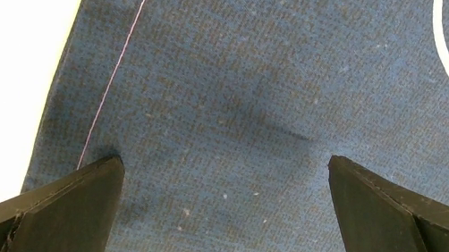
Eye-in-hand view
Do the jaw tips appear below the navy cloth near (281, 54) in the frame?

yes

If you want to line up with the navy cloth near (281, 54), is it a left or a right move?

right

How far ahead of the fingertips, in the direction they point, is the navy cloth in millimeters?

31

